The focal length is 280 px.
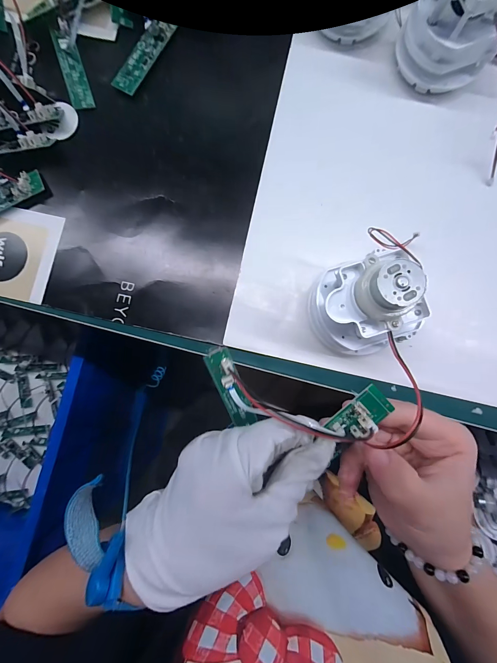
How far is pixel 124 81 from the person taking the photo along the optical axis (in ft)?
0.793

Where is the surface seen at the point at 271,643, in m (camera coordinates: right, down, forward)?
(0.013, 0.179, 0.162)

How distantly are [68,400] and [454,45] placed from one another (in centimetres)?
53.6

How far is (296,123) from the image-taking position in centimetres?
23.6

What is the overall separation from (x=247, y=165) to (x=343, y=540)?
0.991ft

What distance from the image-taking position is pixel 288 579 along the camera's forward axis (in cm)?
19.7

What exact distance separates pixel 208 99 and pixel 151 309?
181 mm

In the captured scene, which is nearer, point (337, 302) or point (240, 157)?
point (337, 302)

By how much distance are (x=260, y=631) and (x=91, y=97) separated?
0.414 m

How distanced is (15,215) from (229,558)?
0.302 m

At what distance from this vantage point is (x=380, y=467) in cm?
14.4

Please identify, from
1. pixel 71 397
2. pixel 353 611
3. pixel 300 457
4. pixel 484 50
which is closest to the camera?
pixel 300 457

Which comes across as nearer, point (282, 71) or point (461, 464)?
point (461, 464)

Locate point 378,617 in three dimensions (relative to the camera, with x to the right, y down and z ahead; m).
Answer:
(0.079, 0.175, 0.173)

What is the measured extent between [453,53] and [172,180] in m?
0.223

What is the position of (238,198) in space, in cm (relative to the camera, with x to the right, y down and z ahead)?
(-0.8, -10.8, 23.1)

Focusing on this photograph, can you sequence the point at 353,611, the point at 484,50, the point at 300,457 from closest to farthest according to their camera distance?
the point at 300,457, the point at 353,611, the point at 484,50

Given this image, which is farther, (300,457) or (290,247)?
(290,247)

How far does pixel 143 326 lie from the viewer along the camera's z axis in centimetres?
22.8

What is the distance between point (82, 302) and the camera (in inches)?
9.13

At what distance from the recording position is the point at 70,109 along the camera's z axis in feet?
0.811

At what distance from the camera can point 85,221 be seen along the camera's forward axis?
0.778ft

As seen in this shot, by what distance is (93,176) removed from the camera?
243mm
